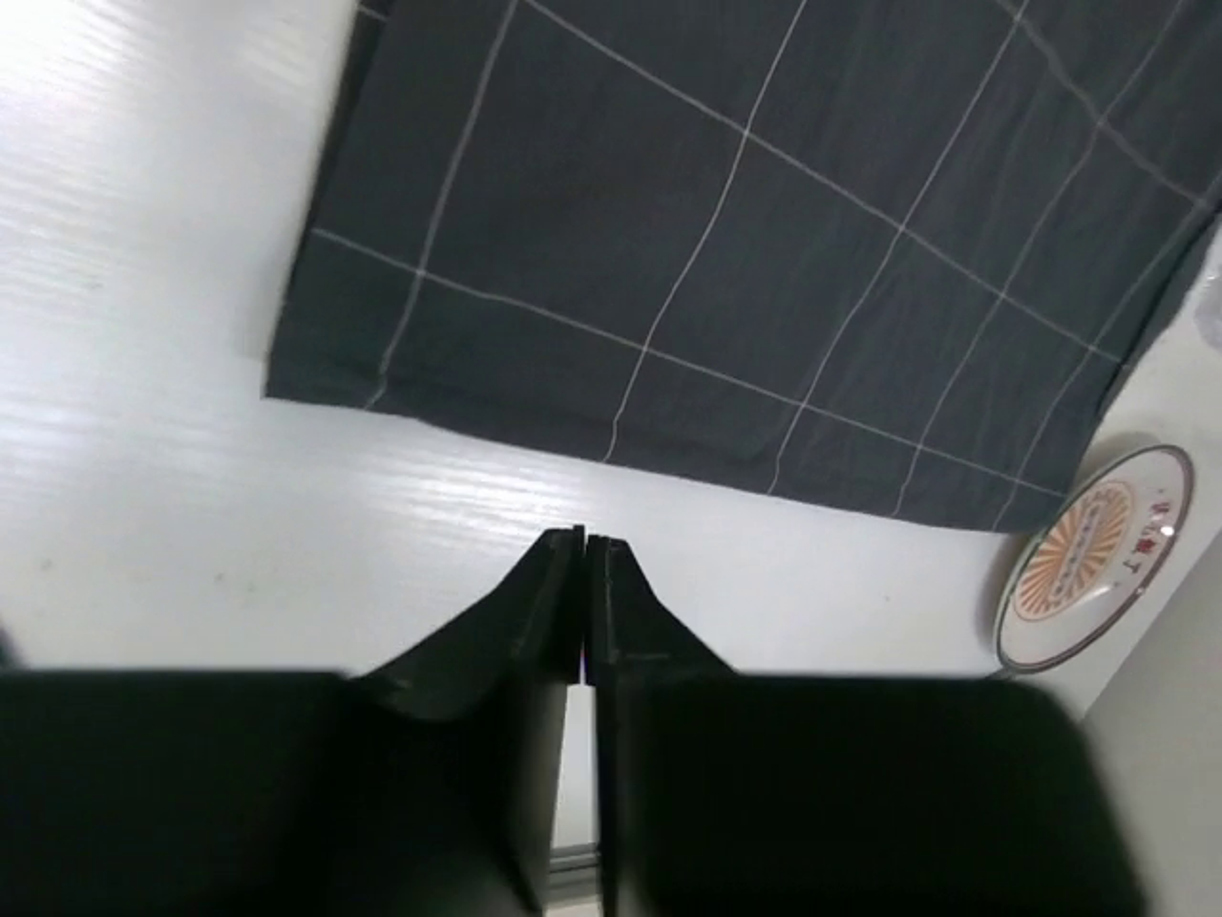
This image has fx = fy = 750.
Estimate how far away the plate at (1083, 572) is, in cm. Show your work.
True size ≈ 20.1 cm
Edge pixels: (1000, 661), (1188, 458)
Size in pixels = √((1188 − 1000)² + (661 − 458)²) = 277 px
Distance = focal length × true size ÷ size in pixels = 750 × 20.1 ÷ 277 = 54.4 cm
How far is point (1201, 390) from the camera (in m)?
0.539
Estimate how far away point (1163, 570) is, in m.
0.676
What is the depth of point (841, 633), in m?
0.473
